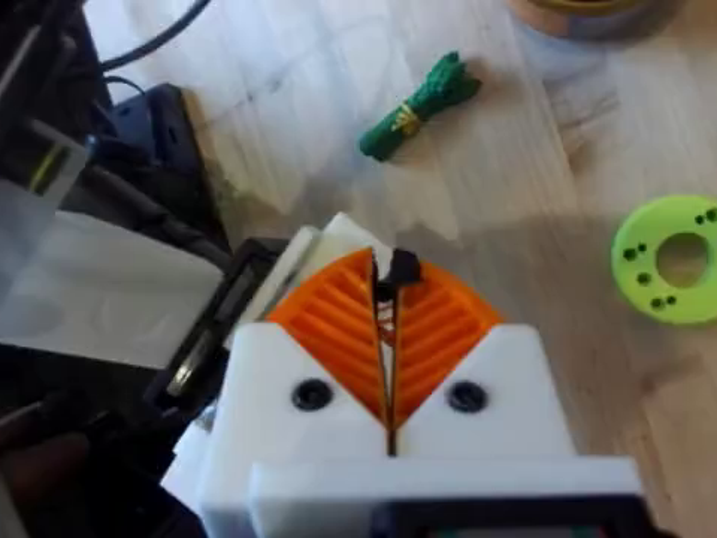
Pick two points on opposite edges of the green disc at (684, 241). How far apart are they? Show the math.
True span ≈ 8.7 cm
Endpoints: (684, 196), (684, 323)
Apparent span = 323 − 196 = 127 px
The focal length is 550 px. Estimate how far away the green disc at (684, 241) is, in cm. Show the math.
Depth = focal length × true span ÷ apparent span = 550 × 8.7 ÷ 127 = 37.7 cm
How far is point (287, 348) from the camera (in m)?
0.152
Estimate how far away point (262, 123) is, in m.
0.476
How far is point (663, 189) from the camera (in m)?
0.397
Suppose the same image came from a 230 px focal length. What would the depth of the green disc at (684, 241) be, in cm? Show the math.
Depth = focal length × true span ÷ apparent span = 230 × 8.7 ÷ 127 = 15.8 cm
